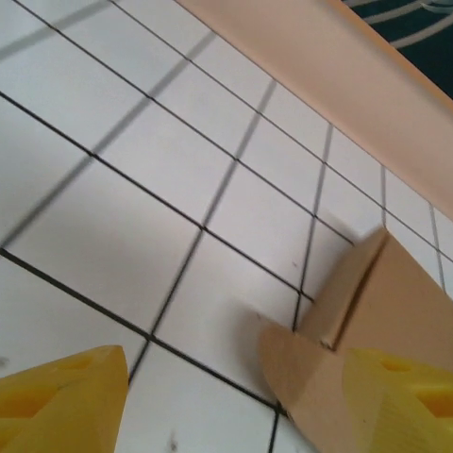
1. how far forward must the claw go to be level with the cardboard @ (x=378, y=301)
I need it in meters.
approx. 0.157 meters
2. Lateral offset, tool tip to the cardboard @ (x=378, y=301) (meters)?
right: 0.110 meters
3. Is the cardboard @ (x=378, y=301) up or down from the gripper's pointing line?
down
